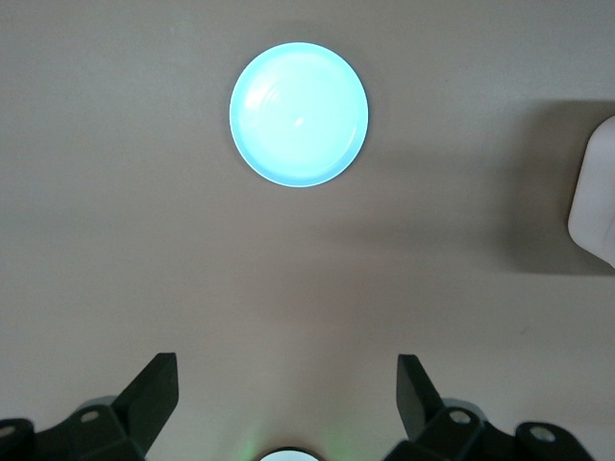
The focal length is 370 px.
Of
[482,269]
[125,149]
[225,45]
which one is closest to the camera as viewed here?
[225,45]

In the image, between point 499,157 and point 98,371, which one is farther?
point 98,371

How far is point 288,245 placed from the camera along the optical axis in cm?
56.8

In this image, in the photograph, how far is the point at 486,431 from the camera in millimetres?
101

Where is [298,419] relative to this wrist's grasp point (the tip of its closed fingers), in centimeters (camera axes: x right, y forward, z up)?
(-1.1, 49.9, -26.9)

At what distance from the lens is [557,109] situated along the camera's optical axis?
0.510 metres

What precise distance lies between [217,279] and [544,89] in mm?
542

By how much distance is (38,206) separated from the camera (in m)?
0.551

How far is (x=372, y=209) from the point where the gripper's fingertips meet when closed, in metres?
0.413

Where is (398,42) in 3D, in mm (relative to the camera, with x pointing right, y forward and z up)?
(115, 486, 252)

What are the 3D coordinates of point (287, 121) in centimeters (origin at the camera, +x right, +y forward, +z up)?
(-3.1, 50.9, 15.5)

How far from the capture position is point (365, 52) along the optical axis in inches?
19.28

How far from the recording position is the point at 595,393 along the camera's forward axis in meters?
0.649

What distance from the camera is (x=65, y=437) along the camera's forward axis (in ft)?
0.325

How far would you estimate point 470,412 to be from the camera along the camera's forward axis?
0.105 meters

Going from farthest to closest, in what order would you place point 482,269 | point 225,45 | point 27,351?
point 27,351 > point 482,269 > point 225,45

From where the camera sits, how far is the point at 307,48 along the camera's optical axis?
1.563 ft

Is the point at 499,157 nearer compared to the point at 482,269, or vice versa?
the point at 499,157

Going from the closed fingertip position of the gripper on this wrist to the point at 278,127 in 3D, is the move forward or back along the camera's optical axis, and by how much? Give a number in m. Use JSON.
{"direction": "forward", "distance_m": 0.347}

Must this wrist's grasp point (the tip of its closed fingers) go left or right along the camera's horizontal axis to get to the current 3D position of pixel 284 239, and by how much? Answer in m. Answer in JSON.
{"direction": "left", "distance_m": 0.028}

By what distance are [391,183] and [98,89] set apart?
0.427m

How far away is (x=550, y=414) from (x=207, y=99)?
0.779 m

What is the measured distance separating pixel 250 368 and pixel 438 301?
33.3cm

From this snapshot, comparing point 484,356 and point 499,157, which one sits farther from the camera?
point 484,356

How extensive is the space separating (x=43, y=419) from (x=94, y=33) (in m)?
0.652

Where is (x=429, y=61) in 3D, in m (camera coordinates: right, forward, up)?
(0.158, 0.493, 0.230)

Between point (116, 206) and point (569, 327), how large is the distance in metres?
0.745
